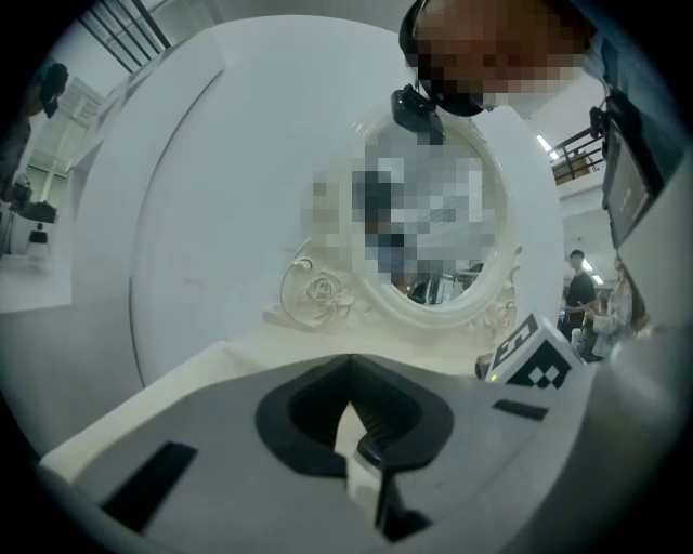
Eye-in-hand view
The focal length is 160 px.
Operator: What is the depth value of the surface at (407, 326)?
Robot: 32.8 centimetres
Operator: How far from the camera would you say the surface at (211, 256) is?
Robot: 35.3 centimetres
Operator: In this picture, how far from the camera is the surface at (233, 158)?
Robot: 35.3 centimetres
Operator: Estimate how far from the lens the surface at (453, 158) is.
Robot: 38.9 centimetres
